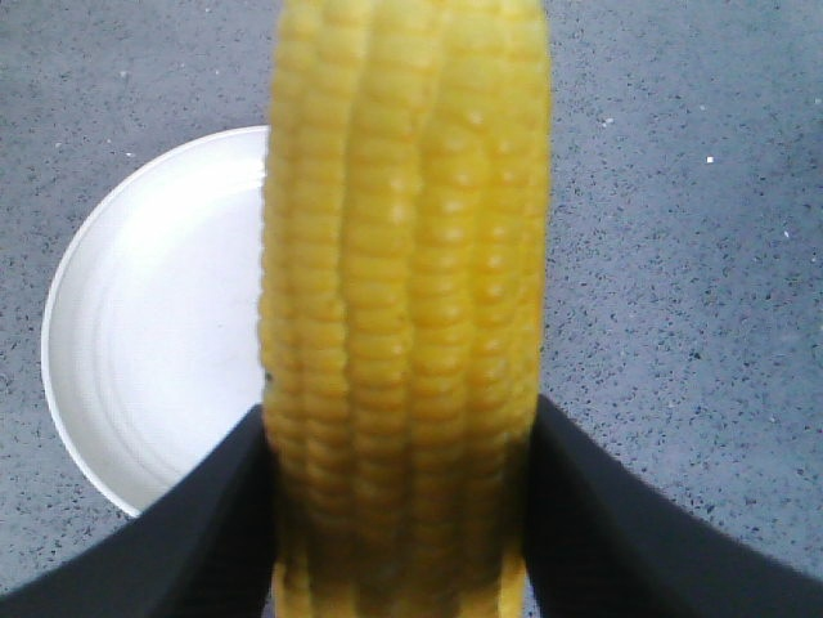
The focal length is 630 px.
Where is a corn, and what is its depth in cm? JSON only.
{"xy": [406, 189], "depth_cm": 8.7}
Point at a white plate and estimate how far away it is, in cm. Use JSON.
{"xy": [152, 372], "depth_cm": 30.3}
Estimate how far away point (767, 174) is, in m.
0.350
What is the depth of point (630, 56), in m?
0.379
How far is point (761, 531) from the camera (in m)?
0.286
